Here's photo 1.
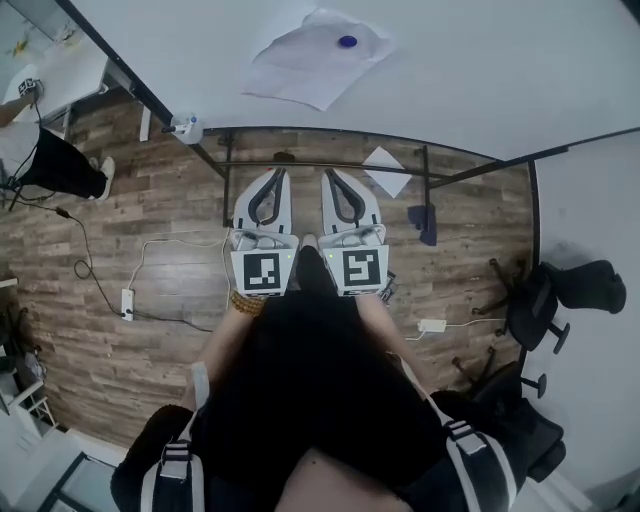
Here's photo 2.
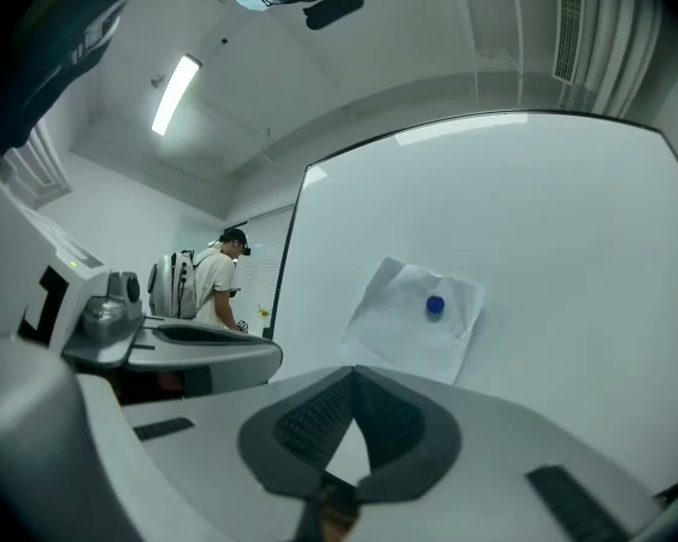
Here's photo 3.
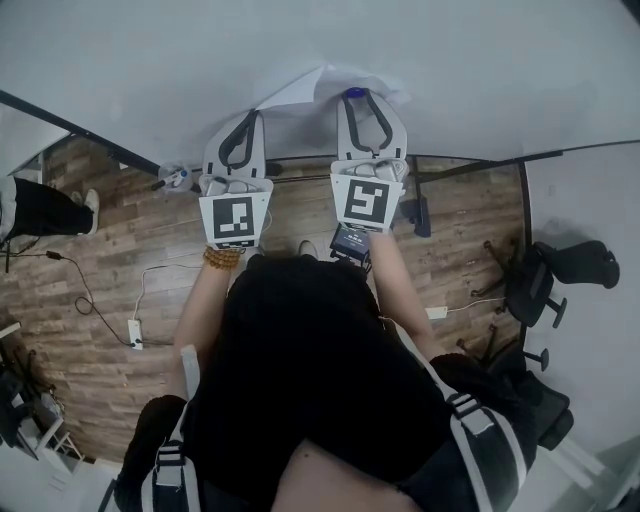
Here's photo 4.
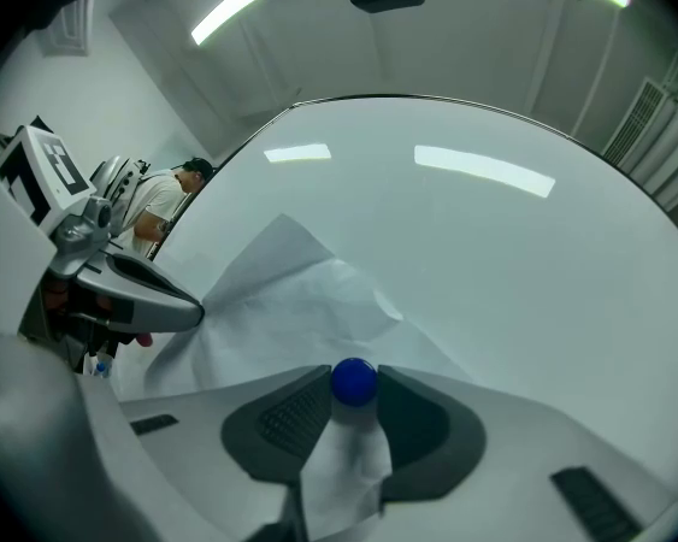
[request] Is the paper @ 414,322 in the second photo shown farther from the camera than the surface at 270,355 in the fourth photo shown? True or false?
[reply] true
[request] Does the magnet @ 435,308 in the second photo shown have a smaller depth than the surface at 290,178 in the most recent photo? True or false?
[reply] false
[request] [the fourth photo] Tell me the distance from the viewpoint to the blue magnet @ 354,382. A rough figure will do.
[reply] roughly 0.1 m
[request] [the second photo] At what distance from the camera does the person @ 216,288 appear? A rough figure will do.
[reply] roughly 1.1 m
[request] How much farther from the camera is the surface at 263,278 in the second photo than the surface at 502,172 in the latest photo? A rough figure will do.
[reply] 2.3 m
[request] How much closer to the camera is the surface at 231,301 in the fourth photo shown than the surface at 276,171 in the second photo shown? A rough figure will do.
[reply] 2.7 m
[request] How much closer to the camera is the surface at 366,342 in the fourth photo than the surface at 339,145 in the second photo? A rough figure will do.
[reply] 2.1 m
